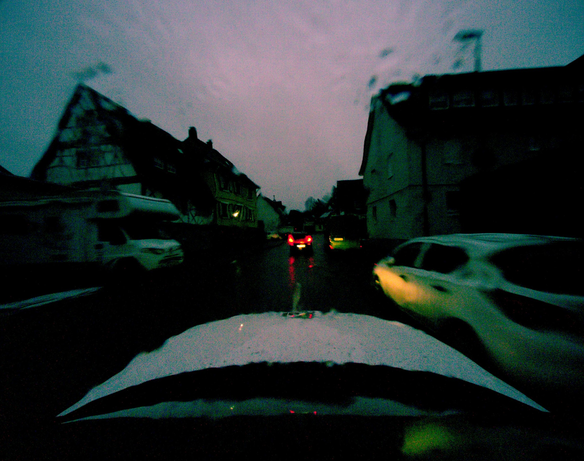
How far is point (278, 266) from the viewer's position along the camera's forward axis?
30.7 ft

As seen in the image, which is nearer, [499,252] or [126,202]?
[499,252]

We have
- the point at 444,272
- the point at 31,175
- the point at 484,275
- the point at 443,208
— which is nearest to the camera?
the point at 484,275

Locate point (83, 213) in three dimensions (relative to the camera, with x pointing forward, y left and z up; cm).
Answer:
(703, 685, 51)

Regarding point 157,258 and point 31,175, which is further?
point 31,175

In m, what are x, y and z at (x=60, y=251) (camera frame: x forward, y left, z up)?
(7.12, 7.69, -0.71)

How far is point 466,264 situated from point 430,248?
0.82 m

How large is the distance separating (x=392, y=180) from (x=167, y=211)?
1174cm

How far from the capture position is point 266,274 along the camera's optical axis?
7619 millimetres

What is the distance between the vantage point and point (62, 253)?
23.2 feet

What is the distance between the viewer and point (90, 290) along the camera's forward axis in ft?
19.3

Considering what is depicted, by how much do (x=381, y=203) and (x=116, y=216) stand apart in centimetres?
1409

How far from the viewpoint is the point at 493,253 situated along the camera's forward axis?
2.14m

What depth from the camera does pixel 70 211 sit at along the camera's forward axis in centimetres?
704

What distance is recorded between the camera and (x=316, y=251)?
49.7ft

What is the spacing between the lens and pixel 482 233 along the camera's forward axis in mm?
2815

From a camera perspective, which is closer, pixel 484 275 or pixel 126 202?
pixel 484 275

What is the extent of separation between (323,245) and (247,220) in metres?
16.2

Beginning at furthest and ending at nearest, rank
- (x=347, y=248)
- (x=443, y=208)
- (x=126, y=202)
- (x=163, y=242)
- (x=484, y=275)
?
1. (x=347, y=248)
2. (x=443, y=208)
3. (x=163, y=242)
4. (x=126, y=202)
5. (x=484, y=275)

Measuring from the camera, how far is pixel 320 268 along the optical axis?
8.89 meters

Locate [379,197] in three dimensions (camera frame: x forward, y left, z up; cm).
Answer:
(1512, -579, 216)

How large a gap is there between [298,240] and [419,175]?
7954 millimetres

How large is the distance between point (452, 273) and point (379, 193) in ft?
45.3
